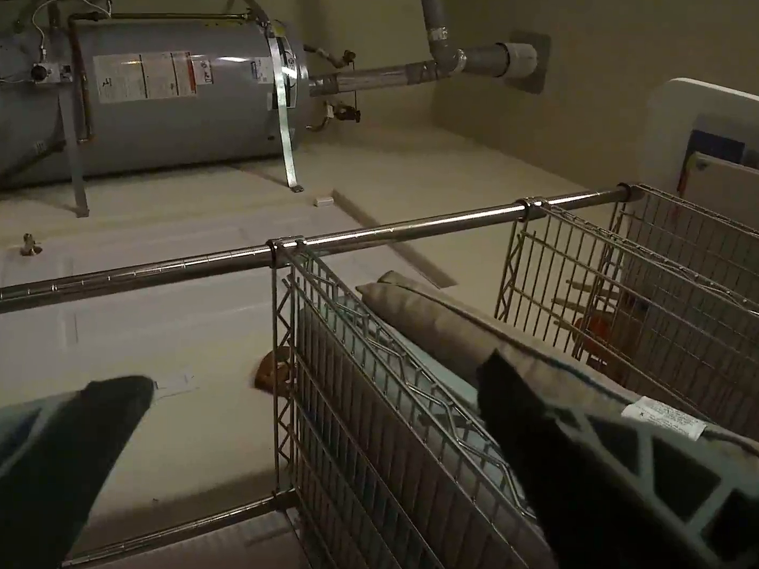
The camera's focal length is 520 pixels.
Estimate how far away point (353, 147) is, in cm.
272.6
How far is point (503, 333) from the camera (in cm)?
50.5
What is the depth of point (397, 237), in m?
0.641
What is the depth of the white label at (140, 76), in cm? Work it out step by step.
Physical size ≈ 38.1 cm
Edge pixels: (96, 80), (196, 72)
Size in the image = √((196 − 96)² + (80 − 72)²) = 100 px
Distance from the camera = focal length × physical size / size in the image = 520 × 38.1 / 100 = 198.1 cm
